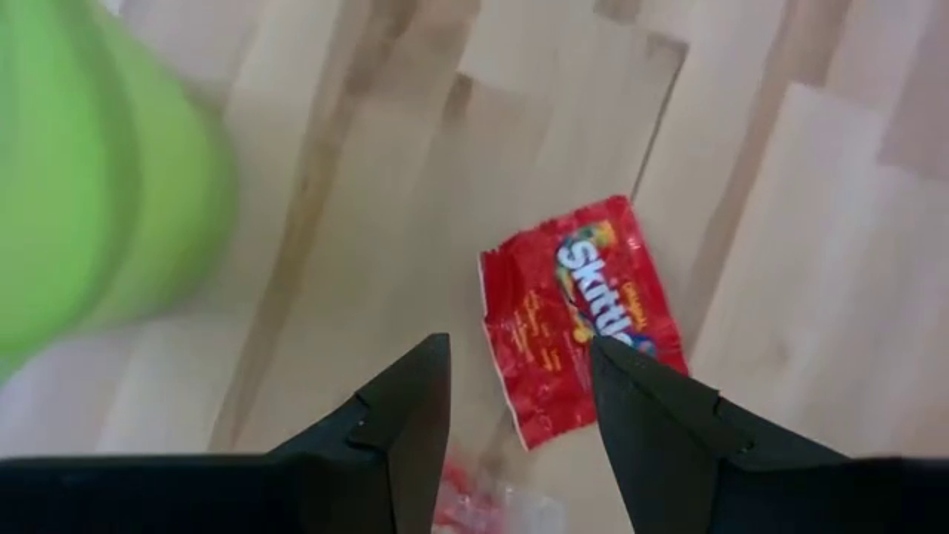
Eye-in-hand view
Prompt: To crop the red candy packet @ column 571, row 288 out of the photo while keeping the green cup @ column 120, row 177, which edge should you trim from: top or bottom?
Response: bottom

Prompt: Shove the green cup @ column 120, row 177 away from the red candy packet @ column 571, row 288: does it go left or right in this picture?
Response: left

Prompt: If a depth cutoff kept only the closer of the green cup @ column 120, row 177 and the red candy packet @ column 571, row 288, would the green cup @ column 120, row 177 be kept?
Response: yes

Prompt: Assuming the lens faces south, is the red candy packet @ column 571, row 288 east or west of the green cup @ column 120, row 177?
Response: west

